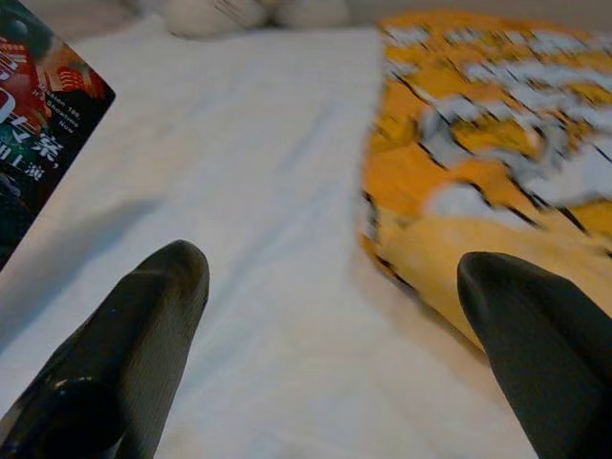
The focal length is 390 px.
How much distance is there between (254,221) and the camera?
329mm

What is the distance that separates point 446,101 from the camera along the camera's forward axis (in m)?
0.52

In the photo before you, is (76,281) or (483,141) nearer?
(76,281)

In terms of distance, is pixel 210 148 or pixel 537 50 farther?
pixel 537 50

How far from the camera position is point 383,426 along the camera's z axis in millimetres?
191

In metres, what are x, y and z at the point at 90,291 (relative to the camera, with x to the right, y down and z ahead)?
(-0.150, 0.043, 0.269)

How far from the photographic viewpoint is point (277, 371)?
21.5cm

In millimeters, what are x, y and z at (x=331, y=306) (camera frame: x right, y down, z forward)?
(16, 50, 249)

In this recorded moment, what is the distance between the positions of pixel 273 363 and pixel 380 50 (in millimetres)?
741

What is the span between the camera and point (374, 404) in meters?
0.20

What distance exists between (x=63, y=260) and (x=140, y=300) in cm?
27.3

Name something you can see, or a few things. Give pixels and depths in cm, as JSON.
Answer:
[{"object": "yellow blanket", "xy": [478, 143], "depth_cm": 41.6}]

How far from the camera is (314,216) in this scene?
1.086ft

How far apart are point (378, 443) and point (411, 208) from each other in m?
0.19

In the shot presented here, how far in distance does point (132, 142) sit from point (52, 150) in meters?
0.22

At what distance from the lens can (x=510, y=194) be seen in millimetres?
335

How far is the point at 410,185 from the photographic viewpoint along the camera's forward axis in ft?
1.16

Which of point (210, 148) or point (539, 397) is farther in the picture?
point (210, 148)
